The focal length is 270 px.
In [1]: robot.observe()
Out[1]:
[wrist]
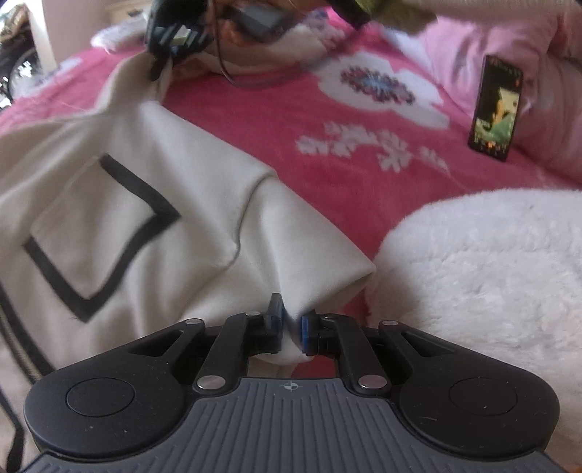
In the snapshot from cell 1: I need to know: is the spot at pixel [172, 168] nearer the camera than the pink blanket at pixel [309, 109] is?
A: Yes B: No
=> A
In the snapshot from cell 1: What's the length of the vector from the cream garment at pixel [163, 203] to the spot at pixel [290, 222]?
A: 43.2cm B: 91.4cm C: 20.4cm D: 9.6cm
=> D
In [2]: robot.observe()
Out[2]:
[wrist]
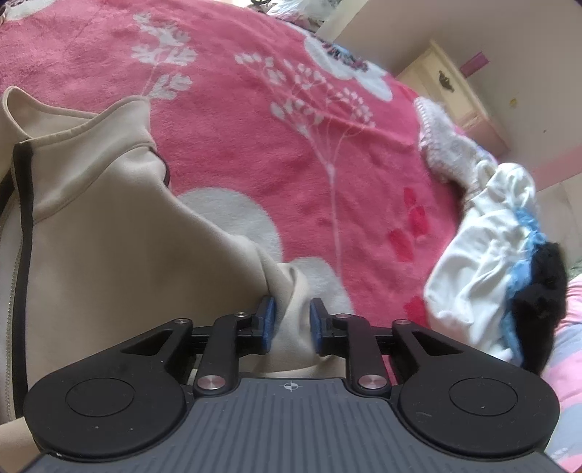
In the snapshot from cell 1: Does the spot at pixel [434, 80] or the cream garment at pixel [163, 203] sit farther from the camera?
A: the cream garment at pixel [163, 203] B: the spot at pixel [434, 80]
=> B
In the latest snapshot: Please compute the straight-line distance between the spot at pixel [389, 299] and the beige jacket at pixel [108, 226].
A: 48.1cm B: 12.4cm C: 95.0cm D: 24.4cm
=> D
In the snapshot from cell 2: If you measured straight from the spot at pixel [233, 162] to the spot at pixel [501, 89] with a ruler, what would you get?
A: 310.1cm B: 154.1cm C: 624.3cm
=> B
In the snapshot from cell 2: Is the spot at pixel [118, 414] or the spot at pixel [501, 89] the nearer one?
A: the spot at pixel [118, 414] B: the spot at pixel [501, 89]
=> A
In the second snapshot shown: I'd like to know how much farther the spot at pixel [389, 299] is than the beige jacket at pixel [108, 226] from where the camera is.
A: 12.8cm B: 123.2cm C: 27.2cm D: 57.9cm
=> A
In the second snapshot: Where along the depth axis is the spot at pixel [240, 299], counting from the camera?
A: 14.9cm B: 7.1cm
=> A
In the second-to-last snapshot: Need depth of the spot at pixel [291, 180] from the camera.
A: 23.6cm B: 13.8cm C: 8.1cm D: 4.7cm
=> A
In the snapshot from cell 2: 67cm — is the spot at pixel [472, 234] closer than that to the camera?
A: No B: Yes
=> B
